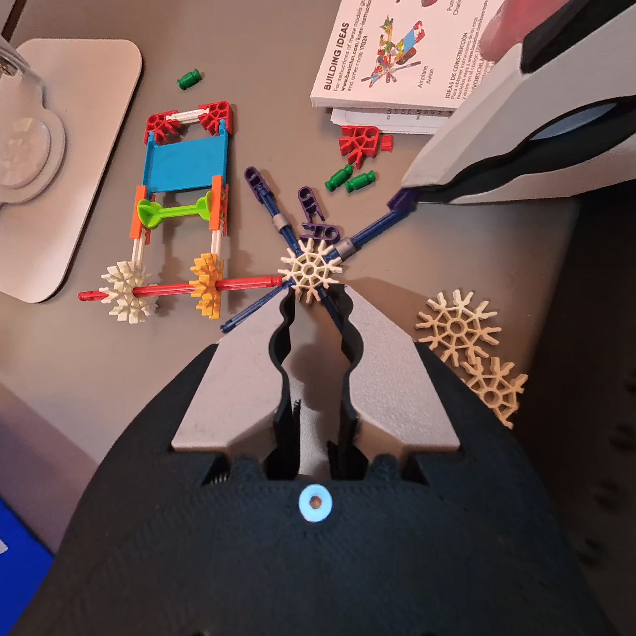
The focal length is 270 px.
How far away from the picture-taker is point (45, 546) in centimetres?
18.0

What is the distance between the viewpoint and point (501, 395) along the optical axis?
0.124 m

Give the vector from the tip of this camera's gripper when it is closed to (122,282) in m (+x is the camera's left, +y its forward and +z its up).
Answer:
(0.115, 0.005, 0.005)

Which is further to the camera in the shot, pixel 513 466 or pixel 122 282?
pixel 122 282

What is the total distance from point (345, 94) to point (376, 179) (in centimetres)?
4.8

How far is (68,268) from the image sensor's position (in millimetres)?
207

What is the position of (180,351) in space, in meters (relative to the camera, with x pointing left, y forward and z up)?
(0.090, 0.175, -0.022)

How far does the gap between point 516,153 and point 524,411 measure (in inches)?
4.35

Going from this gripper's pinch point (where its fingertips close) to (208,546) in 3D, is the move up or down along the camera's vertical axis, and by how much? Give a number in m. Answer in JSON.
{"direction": "down", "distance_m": 0.053}

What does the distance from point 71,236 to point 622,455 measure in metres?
0.341

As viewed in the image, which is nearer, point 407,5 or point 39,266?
point 407,5

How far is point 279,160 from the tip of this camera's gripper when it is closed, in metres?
0.094

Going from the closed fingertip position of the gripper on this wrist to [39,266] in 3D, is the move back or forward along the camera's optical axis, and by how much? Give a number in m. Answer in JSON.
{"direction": "forward", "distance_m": 0.059}

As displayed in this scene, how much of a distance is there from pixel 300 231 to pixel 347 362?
0.277 feet

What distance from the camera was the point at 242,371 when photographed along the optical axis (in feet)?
0.270

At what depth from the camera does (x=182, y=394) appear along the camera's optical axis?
0.075 m

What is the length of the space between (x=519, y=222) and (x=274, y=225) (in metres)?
0.133

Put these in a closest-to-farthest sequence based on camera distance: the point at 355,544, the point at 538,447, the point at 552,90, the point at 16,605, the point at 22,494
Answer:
1. the point at 355,544
2. the point at 552,90
3. the point at 538,447
4. the point at 16,605
5. the point at 22,494

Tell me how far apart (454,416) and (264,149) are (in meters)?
0.191

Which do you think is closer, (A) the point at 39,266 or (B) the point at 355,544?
(B) the point at 355,544

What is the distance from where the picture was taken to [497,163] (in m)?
0.116

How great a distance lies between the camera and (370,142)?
0.513 ft

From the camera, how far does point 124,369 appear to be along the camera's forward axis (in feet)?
0.600

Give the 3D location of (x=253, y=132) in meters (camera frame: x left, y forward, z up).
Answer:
(0.044, 0.183, 0.127)

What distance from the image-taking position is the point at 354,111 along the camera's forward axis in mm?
162

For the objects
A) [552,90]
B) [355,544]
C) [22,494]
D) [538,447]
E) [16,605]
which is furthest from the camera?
[22,494]

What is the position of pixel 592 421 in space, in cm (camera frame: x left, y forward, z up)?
(-10.7, 10.4, -4.0)
